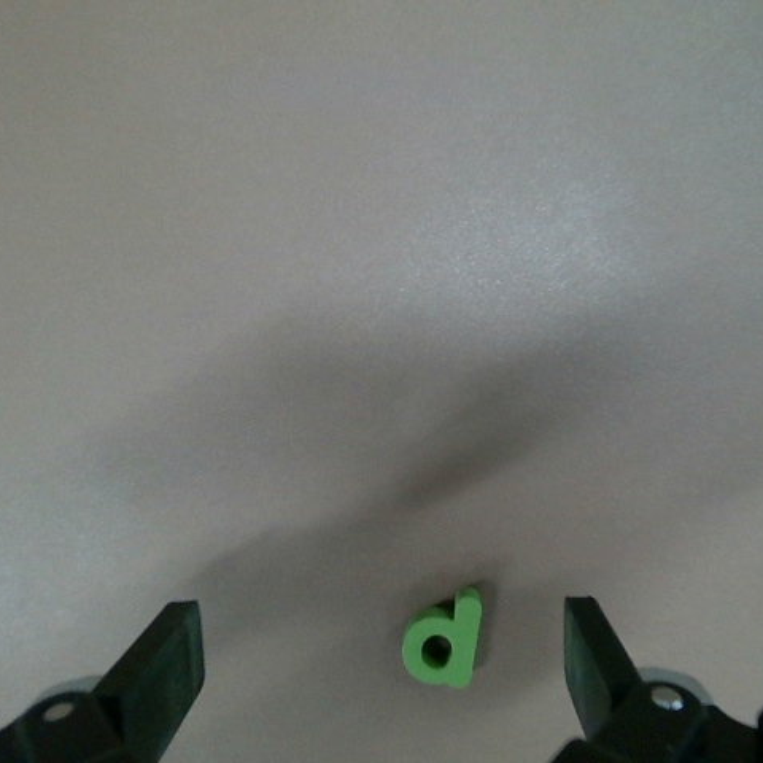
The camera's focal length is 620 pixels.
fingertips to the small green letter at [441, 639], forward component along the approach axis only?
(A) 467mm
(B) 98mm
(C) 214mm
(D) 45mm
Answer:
D
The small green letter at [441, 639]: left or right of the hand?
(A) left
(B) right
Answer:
B
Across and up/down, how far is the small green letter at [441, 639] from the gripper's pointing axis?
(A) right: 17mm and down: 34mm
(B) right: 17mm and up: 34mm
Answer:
A
